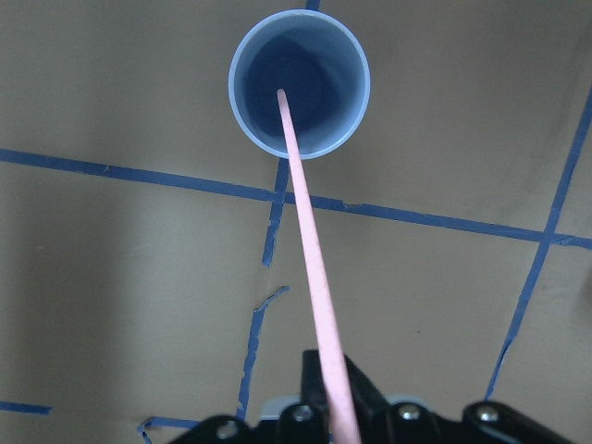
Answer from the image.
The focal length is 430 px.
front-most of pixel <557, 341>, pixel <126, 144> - Pixel <126, 144>.
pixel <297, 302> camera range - 38.5 centimetres.
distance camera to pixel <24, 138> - 33.1 centimetres.
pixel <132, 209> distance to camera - 35.2 centimetres.
